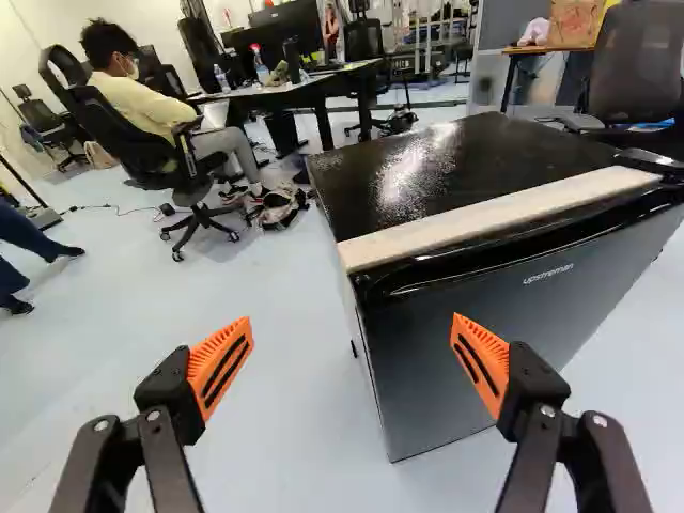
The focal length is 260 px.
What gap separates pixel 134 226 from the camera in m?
2.42

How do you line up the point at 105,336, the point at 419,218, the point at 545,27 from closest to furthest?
the point at 419,218 < the point at 105,336 < the point at 545,27

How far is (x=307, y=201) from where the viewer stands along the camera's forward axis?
2.23 m

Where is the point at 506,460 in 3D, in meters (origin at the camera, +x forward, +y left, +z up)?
(0.748, -0.459, -0.576)

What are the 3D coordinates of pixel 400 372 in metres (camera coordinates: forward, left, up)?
(0.377, -0.070, -0.155)

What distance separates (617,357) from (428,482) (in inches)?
33.00

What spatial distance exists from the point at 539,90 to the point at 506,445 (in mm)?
3399

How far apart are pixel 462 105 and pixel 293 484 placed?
181.43 inches

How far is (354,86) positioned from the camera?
1991mm

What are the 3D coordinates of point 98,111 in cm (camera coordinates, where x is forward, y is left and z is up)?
(105.1, 108.9, 66.9)

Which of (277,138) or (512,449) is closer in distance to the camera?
(512,449)

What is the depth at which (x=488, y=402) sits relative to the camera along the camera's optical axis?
13.2 centimetres

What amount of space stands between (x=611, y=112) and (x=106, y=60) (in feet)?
7.07

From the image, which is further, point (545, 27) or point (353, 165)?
point (545, 27)

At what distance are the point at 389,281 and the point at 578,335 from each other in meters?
0.47

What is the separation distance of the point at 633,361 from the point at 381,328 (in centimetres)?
119.6

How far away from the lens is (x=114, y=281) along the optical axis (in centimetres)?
176.3

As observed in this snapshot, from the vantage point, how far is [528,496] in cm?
7.7

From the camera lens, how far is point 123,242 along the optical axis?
7.218 feet

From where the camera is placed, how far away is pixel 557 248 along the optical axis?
0.931 feet

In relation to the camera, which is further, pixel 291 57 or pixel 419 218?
pixel 291 57

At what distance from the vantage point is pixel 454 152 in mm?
441

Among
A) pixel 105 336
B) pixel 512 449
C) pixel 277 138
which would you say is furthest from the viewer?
pixel 277 138
